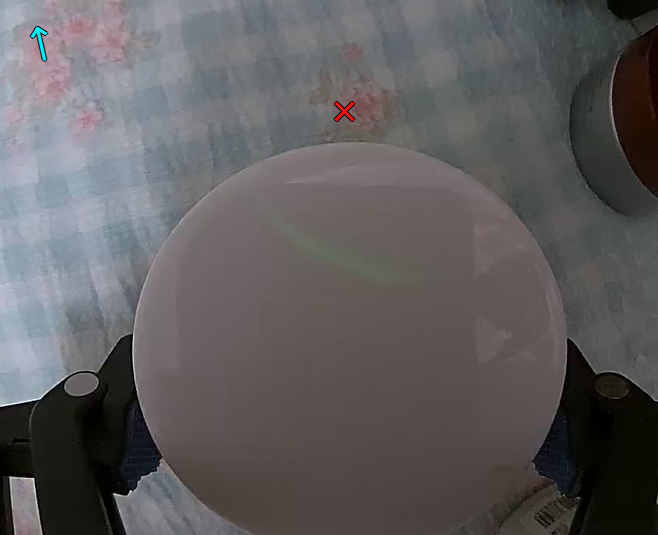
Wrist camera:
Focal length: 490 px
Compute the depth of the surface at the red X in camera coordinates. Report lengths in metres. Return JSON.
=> {"estimate_m": 0.112}
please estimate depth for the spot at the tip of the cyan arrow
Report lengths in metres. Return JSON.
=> {"estimate_m": 0.111}
